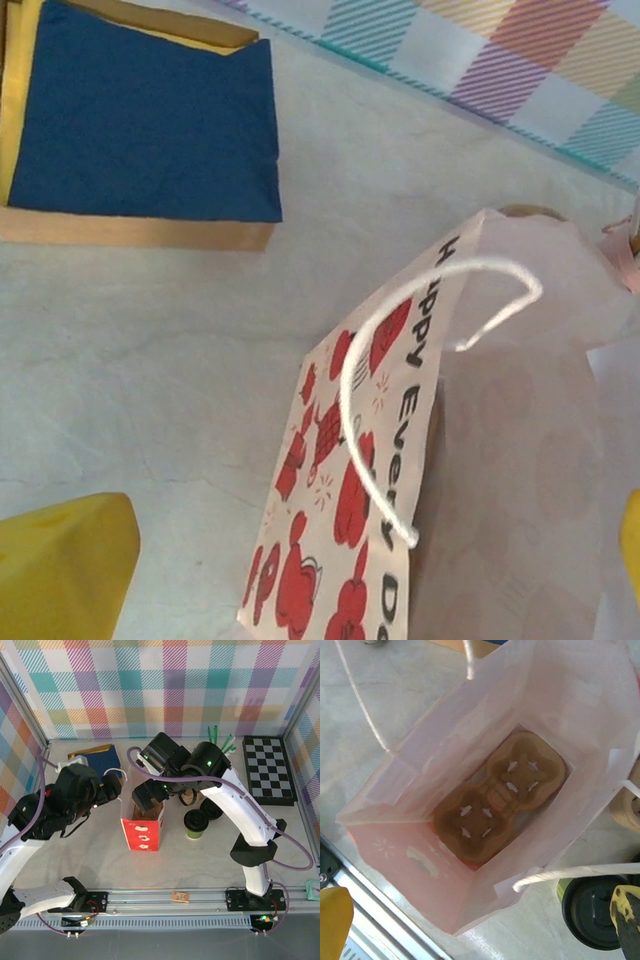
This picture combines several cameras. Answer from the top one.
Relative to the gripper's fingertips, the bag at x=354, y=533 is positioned one centimetre left, twelve centimetres down and ten centimetres forward.
